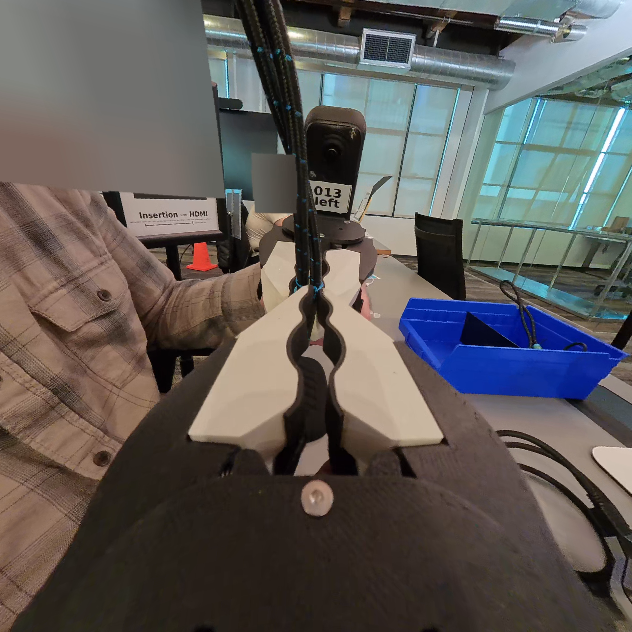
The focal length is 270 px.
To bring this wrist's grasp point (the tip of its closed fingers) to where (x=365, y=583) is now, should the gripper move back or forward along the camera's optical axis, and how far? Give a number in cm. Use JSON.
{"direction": "back", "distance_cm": 11.2}

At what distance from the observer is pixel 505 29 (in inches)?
107.63

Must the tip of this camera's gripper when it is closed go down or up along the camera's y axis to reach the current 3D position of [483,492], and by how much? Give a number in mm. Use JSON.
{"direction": "down", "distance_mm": 51}

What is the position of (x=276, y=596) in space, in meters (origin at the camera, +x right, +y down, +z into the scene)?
(-0.006, 0.041, 0.039)

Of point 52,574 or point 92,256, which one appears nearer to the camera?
point 52,574

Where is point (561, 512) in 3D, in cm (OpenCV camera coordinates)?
(26.7, 21.4, 28.9)

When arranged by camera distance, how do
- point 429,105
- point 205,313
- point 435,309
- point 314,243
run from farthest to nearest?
point 429,105 > point 435,309 > point 205,313 > point 314,243

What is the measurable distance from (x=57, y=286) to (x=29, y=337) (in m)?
0.055

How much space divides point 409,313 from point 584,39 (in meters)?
4.462

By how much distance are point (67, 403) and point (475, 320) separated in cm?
65.9

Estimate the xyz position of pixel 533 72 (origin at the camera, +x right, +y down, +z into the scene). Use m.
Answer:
(2.776, -3.112, 3.386)

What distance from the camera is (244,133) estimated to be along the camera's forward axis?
3212 millimetres

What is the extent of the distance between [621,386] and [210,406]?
0.778 m

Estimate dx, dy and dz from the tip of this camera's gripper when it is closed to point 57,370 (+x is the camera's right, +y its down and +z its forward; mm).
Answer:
(-210, 59, 63)

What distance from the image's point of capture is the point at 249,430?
65 millimetres

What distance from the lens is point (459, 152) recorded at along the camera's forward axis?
470.3 cm

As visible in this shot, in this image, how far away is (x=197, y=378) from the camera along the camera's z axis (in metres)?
0.079

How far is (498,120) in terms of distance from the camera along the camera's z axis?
4.257m

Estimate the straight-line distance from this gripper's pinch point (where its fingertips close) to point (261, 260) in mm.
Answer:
59

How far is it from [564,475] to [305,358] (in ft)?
1.259

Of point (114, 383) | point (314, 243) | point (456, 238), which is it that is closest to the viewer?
point (314, 243)

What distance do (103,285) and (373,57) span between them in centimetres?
472.2

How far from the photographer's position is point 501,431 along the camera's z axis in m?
0.299

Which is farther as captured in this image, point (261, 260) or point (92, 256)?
point (92, 256)

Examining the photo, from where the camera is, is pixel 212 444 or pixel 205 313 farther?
pixel 205 313

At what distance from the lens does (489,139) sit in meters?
4.387

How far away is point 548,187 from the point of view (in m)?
4.672
